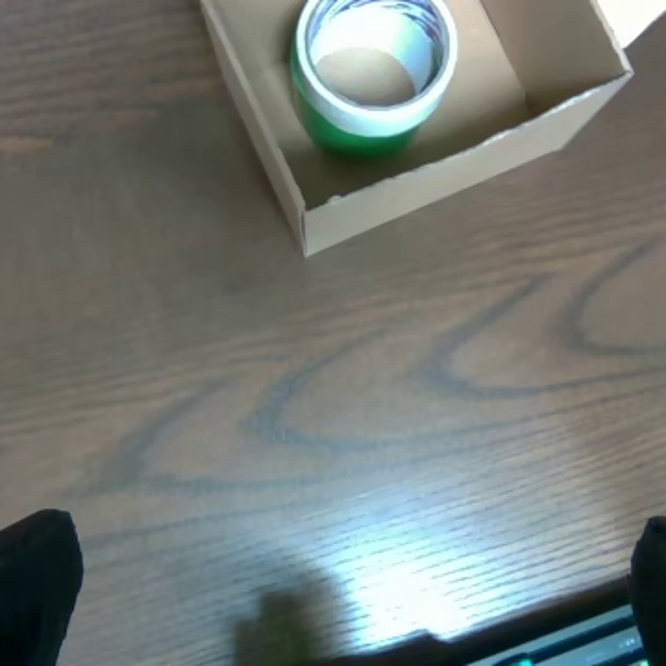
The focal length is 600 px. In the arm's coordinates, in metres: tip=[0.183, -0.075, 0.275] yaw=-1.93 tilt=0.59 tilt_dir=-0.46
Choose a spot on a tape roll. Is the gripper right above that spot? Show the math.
Tape roll: pixel (404, 28)
Going straight down, the gripper lands at: (319, 447)
Gap right in the picture ≈ 0.047 m
Gap up in the picture ≈ 0.253 m
Picture right, in the arm's axes = (cos(yaw), sin(yaw)) = (cos(-1.93), sin(-1.93)) = (-0.352, -0.936)
Picture up, in the arm's axes = (-sin(yaw), cos(yaw)) = (0.936, -0.352)
Move = gap right × picture right + gap up × picture up = 0.047 × (-0.352, -0.936) + 0.253 × (0.936, -0.352) = (0.220, -0.133) m
New position = tip + move = (0.183, -0.075) + (0.220, -0.133) = (0.403, -0.208) m
Distance to move = √(0.220² + (-0.133)²) = 0.257 m
Lined up (within 0.02 m)? 0.257 ≥ 0.02, so no
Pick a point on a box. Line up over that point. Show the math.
Box: pixel (542, 71)
Going straight down, the gripper lands at: (319, 447)
Gap right in the picture ≈ 0.140 m
Gap up in the picture ≈ 0.239 m
Picture right, in the arm's axes = (cos(yaw), sin(yaw)) = (cos(-1.93), sin(-1.93)) = (-0.352, -0.936)
Picture up, in the arm's axes = (-sin(yaw), cos(yaw)) = (0.936, -0.352)
Move = gap right × picture right + gap up × picture up = 0.140 × (-0.352, -0.936) + 0.239 × (0.936, -0.352) = (0.174, -0.215) m
New position = tip + move = (0.183, -0.075) + (0.174, -0.215) = (0.357, -0.290) m
Distance to move = √(0.174² + (-0.215)²) = 0.277 m
Already lined up (within 0.02 m)? 0.277 ≥ 0.02, so no
